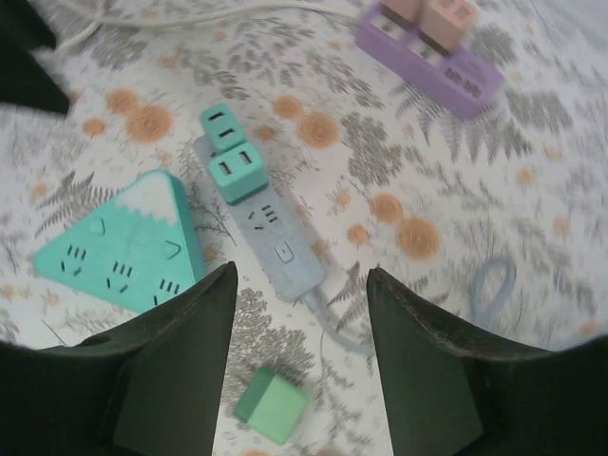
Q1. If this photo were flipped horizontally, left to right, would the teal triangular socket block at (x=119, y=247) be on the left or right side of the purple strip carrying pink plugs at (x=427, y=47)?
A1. right

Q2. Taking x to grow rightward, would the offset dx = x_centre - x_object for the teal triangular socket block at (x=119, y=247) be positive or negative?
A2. positive

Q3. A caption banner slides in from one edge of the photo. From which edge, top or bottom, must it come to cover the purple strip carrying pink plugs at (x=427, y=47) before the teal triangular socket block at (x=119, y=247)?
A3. top

